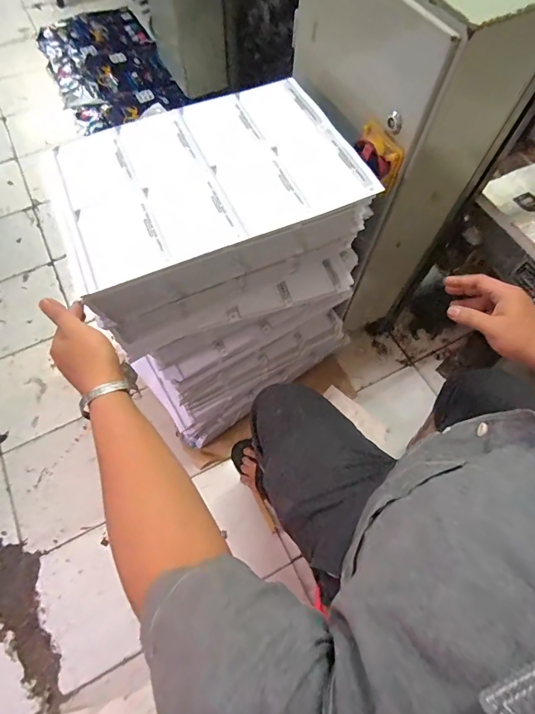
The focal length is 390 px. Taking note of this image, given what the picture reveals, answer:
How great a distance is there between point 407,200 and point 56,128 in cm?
139.3

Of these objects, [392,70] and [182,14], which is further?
[182,14]

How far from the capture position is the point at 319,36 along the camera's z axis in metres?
0.617

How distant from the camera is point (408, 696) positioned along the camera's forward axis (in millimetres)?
148

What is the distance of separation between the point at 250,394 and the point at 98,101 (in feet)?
4.545

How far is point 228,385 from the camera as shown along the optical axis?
0.933m

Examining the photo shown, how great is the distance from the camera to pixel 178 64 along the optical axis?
1.312m

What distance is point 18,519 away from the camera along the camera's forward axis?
3.210 feet

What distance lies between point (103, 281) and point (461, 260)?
2.545 feet

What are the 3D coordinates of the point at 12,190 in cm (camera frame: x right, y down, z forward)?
(-91.3, -59.6, 133.4)

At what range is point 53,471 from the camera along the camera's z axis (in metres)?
1.020

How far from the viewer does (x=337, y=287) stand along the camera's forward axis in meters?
0.746

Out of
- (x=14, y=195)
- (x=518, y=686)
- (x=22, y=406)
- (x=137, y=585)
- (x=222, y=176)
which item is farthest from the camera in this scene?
(x=14, y=195)

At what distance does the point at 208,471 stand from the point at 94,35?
75.73 inches

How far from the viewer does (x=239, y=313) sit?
2.375ft

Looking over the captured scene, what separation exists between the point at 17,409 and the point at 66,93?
1.299 m

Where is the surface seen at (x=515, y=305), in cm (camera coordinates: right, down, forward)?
(31.0, -6.5, 50.4)

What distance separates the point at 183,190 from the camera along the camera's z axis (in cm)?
56.1

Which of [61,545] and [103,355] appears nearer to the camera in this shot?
[103,355]

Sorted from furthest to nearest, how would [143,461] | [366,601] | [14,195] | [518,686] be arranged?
[14,195] → [143,461] → [366,601] → [518,686]

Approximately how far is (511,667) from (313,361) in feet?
3.124

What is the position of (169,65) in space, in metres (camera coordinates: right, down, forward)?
(-0.364, -1.080, 1.386)

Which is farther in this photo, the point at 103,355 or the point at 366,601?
the point at 103,355
